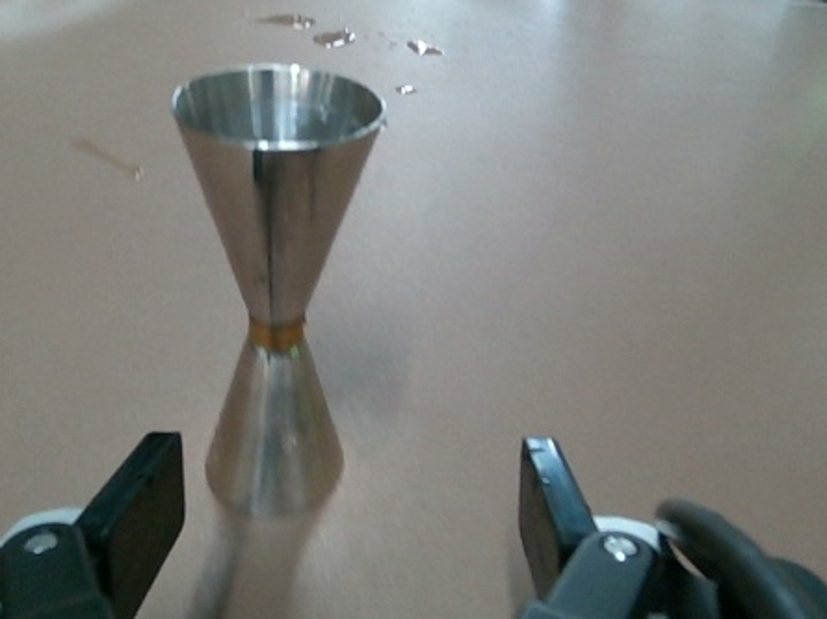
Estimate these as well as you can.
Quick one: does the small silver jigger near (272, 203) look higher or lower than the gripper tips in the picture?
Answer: Higher
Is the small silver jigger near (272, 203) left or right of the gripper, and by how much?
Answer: Left by 1.6cm
